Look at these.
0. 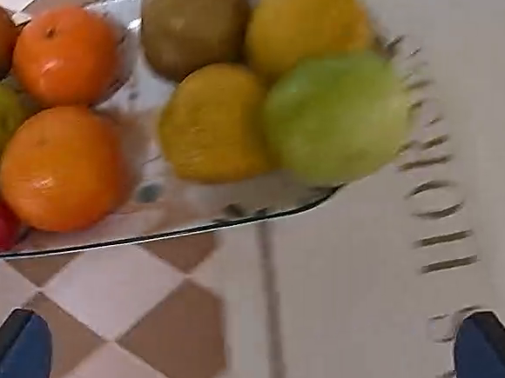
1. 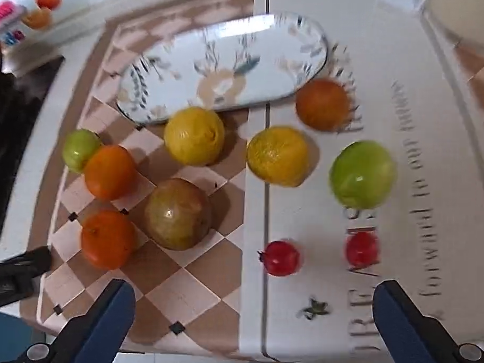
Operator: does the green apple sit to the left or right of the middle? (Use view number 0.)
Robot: Right.
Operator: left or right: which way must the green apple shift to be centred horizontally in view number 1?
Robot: Left.
